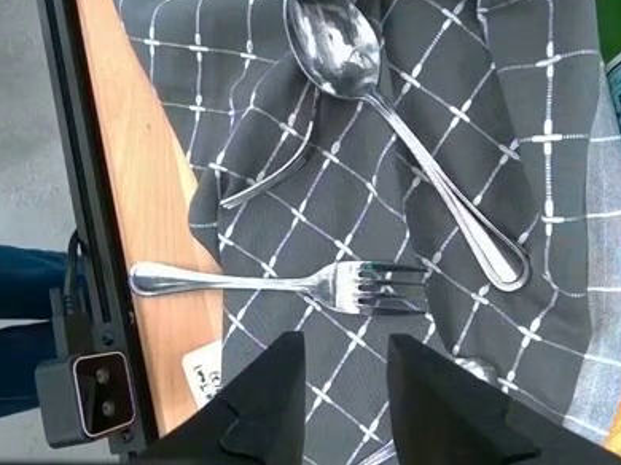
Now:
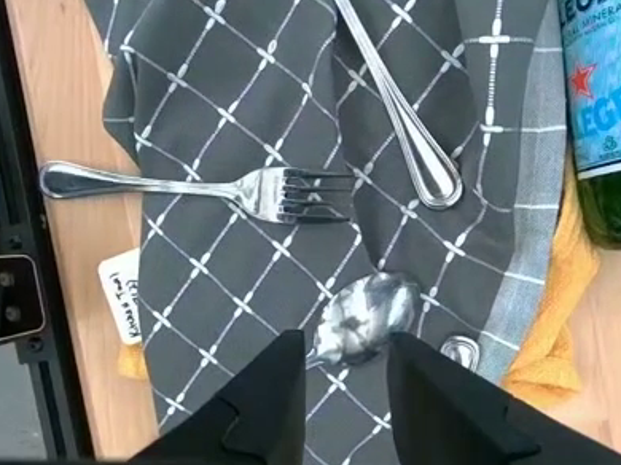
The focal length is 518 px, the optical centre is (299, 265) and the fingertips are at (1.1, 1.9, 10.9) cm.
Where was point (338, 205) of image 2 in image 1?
[412, 298]
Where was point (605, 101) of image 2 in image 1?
out of view
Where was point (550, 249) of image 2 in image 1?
out of view
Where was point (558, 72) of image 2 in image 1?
[619, 159]
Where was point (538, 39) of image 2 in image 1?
[594, 131]
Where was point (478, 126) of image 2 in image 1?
[539, 217]
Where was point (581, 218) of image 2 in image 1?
out of view
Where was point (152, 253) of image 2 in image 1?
[233, 346]
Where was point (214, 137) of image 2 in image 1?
[289, 236]
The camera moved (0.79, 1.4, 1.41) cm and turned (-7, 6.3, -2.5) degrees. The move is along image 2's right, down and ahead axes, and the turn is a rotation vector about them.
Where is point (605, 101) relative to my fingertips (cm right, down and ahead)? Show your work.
Same point in image 1: out of view, so can't triangulate
Depth ≈ 20.4 cm
Right of the camera ≈ 12.2 cm
Down from the camera ≈ -6.6 cm
From the fingertips = (right, down, depth) - fingertips = (12.2, -6.6, 20.4) - (1.1, 1.9, 10.9) = (11.1, -8.5, 9.5) cm
Between the fingers? no
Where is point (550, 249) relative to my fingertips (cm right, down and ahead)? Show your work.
Same point in image 1: out of view, so can't triangulate
Depth ≈ 23.1 cm
Right of the camera = (x - centre x) × depth / focal length = (550 - 299) × 23.1 / 518 = 11.2 cm
Down from the camera = (y - centre y) × depth / focal length = (249 - 265) × 23.1 / 518 = -0.7 cm
From the fingertips = (right, down, depth) - fingertips = (11.2, -0.7, 23.1) - (1.1, 1.9, 10.9) = (10.1, -2.6, 12.2) cm
Between the fingers? no
